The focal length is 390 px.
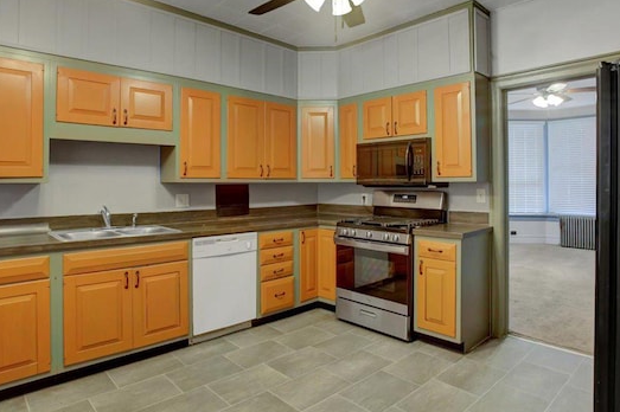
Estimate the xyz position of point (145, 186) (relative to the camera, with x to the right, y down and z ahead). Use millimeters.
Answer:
(-1492, -179, 3483)

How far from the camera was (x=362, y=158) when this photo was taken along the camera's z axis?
161 inches

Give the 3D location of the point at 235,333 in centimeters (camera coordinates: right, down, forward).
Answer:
(-67, 113, 351)

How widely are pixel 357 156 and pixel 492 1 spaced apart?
1.80m

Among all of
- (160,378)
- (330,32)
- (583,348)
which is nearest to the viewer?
(160,378)

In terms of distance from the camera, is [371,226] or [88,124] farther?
[371,226]

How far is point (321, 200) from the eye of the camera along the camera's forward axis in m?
4.94

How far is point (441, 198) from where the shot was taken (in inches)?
149

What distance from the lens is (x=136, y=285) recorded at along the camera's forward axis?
2876 mm

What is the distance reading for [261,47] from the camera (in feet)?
13.1

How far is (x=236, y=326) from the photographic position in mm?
3518

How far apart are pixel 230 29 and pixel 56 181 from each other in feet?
6.81

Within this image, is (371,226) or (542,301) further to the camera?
(542,301)

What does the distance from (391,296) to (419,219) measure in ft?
2.85

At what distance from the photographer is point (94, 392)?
98.1 inches

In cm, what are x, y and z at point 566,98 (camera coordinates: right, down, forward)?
(401, -169, 625)

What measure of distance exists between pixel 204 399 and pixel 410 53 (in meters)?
3.33

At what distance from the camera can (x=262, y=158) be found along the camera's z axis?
157 inches

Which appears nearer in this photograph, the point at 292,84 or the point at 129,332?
the point at 129,332

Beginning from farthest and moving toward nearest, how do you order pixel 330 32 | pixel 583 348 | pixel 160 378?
pixel 330 32
pixel 583 348
pixel 160 378

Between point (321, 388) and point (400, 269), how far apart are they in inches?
49.2

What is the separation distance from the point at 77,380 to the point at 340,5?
2.98 metres

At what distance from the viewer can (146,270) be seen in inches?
115
